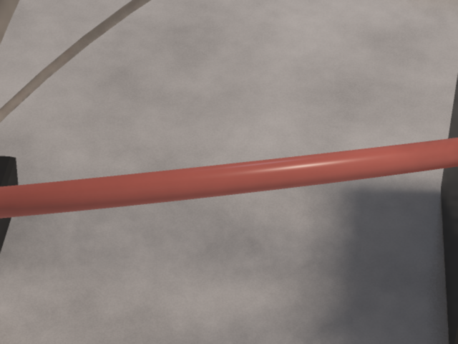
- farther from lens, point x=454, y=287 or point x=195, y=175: point x=454, y=287
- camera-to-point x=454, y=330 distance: 59 centimeters
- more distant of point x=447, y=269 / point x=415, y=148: point x=447, y=269
